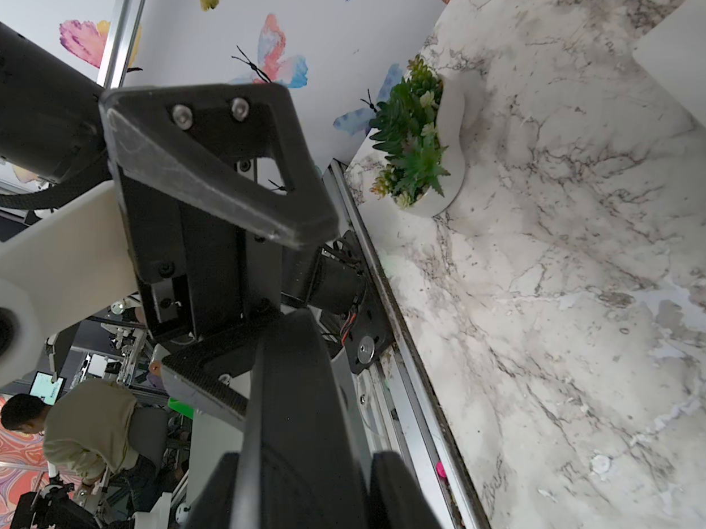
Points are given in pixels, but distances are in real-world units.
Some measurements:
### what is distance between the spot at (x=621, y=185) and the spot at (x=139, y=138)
about 304 mm

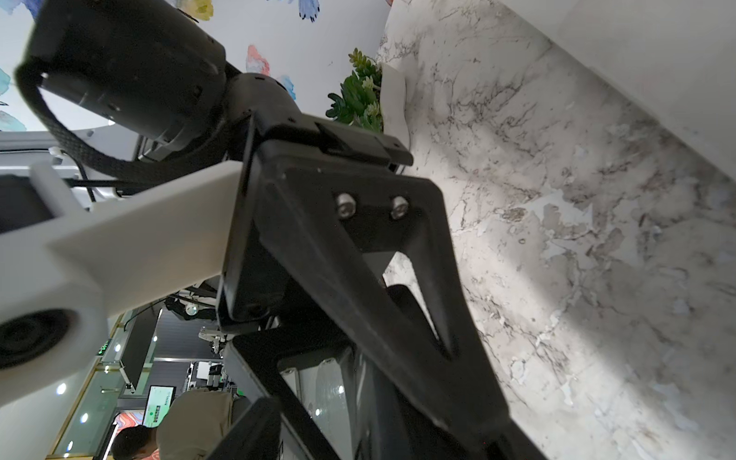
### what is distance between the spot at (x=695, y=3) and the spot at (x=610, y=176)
about 72 mm

